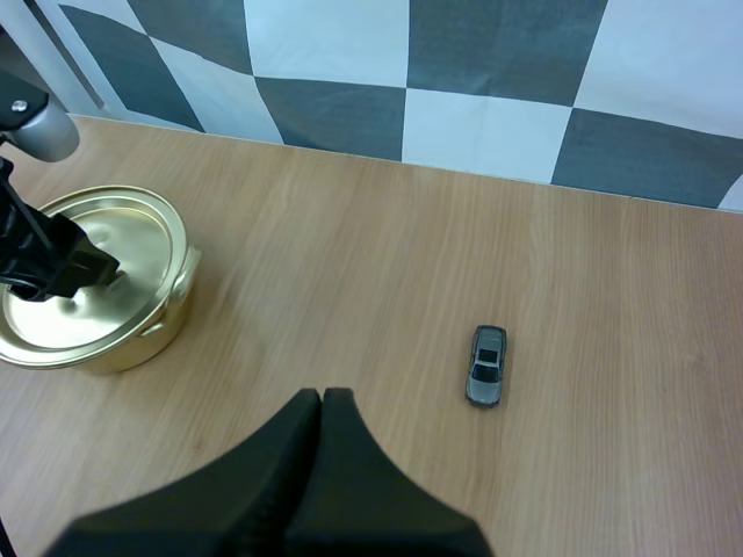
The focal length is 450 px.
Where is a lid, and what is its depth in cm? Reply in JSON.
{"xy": [128, 221], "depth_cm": 37.9}
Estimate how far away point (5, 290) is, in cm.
35.2
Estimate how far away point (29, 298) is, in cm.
32.2
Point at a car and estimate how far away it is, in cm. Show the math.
Pixel: (489, 342)
Opposite edges: (481, 407), (491, 326)
Size in the image = √((491 - 481)² + (407 - 326)²) = 82 px
True size ≈ 6.5 cm
Distance = focal length × true size / size in the image = 450 × 6.5 / 82 = 35.7 cm
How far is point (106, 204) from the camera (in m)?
0.39
